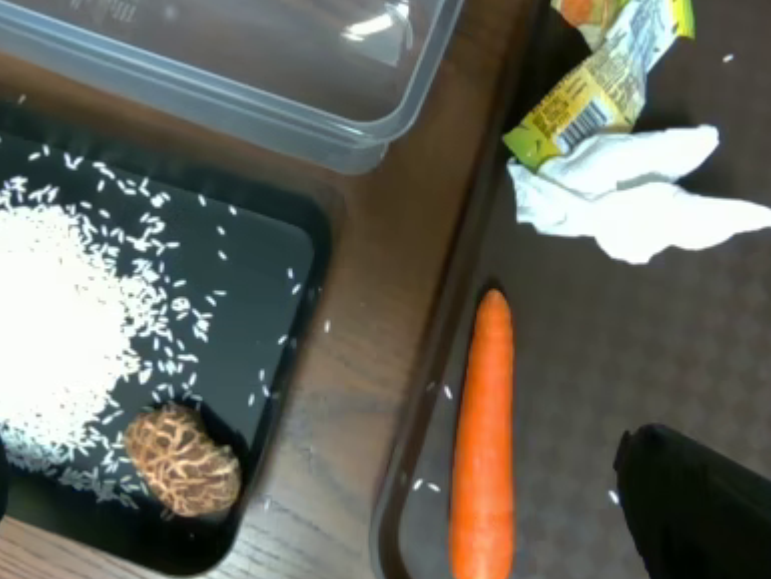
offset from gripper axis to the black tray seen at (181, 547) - left by 6.7 cm; down by 21.1 cm
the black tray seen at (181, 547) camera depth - 32.2 cm
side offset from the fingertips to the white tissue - right by 14.4 cm
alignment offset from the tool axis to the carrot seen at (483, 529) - right by 7.7 cm; down by 18.4 cm
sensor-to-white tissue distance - 32.6 cm
